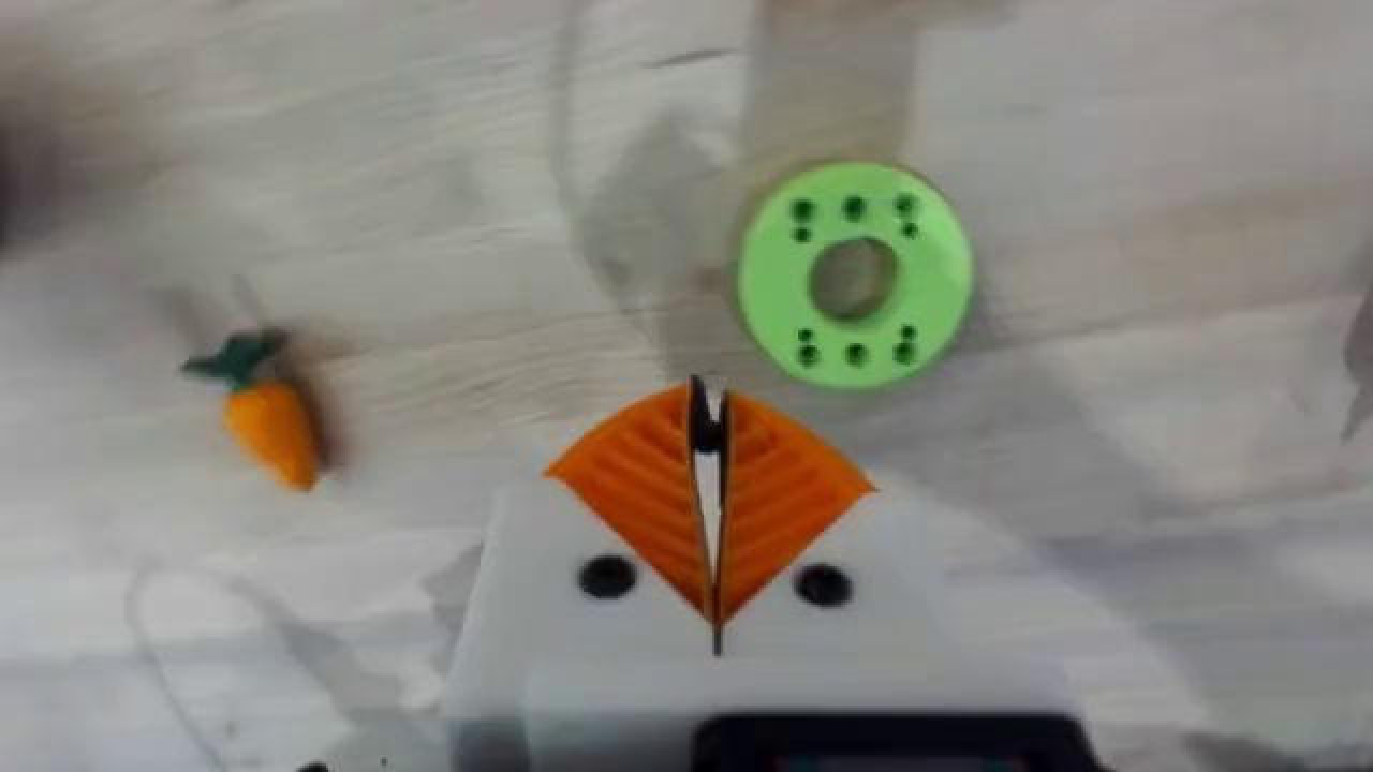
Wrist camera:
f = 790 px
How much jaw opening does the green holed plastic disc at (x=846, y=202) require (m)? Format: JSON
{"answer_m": 0.089}
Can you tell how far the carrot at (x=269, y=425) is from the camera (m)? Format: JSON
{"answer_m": 0.337}
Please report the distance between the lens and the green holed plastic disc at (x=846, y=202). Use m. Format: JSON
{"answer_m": 0.297}
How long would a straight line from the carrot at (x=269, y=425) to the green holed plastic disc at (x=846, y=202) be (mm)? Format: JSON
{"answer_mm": 259}
